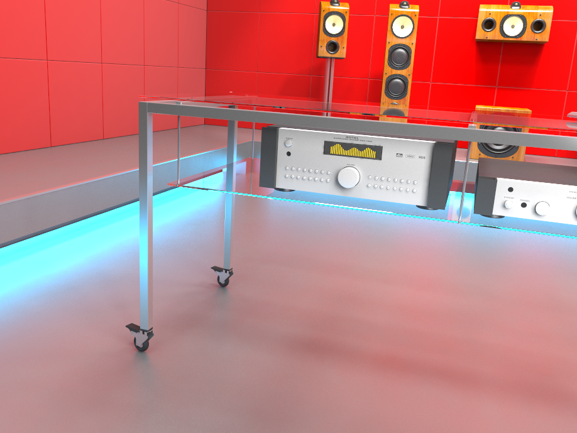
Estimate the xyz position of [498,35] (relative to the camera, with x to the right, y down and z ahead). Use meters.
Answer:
(1.52, -1.31, 4.01)

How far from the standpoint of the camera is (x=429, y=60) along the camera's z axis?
4416 mm

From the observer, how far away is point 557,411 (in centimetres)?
136

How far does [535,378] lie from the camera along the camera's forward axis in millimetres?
1515

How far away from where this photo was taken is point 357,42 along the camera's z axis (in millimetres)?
4563

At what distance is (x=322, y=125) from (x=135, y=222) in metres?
1.77

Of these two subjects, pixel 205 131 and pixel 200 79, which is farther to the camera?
pixel 200 79

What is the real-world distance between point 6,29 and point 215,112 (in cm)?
219

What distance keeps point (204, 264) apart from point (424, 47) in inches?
119

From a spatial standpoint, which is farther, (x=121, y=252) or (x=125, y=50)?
(x=125, y=50)

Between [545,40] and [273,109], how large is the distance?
2.21 metres

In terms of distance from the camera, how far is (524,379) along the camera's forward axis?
1505 millimetres

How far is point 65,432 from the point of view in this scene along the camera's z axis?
3.89 ft

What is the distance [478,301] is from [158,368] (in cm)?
118

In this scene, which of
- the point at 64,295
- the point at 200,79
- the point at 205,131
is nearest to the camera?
the point at 64,295

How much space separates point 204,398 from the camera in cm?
133

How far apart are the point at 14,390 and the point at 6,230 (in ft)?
2.95

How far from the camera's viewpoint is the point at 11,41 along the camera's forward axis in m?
2.94

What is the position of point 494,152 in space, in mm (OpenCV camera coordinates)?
(1422, -442, 3830)

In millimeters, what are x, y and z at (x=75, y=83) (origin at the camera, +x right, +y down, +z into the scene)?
(-1321, -825, 3443)

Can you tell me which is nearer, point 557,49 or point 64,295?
point 64,295

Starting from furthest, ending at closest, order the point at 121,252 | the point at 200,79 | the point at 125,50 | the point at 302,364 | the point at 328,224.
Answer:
1. the point at 200,79
2. the point at 125,50
3. the point at 328,224
4. the point at 121,252
5. the point at 302,364

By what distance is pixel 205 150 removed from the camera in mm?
3555
